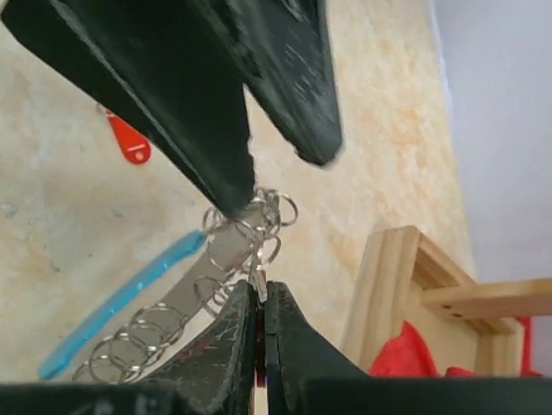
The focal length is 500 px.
Find which of the surface at 66,130 and the surface at 518,261 lies farther from the camera. Use a full sentence.
Answer:
Between the surface at 66,130 and the surface at 518,261, the greater distance from the camera belongs to the surface at 518,261.
Say whether the surface at 69,61 is located less than 7 cm from the camera that shot this. Yes or no?
Answer:
no
depth check: the surface at 453,207 vs the surface at 160,174, which is farther
Use a full sentence.
Answer:
Of the surface at 453,207 and the surface at 160,174, the one sitting further away is the surface at 453,207.
Let me know the depth of the surface at 543,283. Use a full sentence.
Answer:
In this image, the depth of the surface at 543,283 is roughly 44.3 cm.
